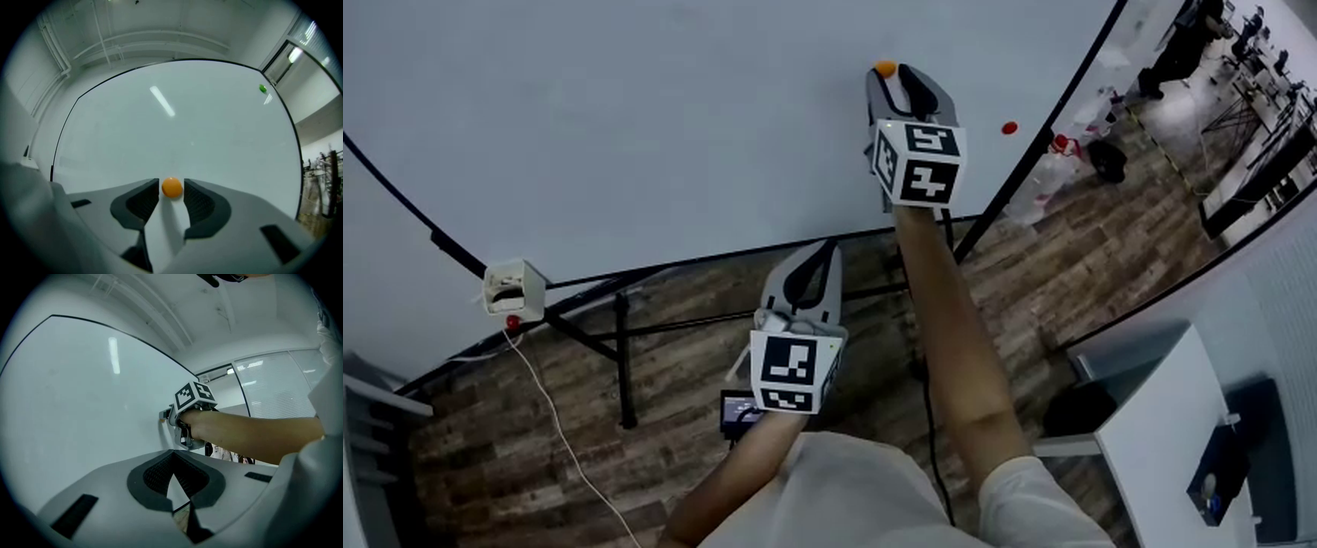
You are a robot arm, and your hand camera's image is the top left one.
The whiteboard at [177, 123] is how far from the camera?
14.6 centimetres
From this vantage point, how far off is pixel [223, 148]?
11.8 centimetres
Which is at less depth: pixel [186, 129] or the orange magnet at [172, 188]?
the orange magnet at [172, 188]
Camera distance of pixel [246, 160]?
10.3 centimetres
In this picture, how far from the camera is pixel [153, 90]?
19.3 centimetres
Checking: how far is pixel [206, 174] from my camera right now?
10.9 centimetres
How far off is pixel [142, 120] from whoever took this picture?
16.2 centimetres
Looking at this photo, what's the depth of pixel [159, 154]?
13.1 centimetres
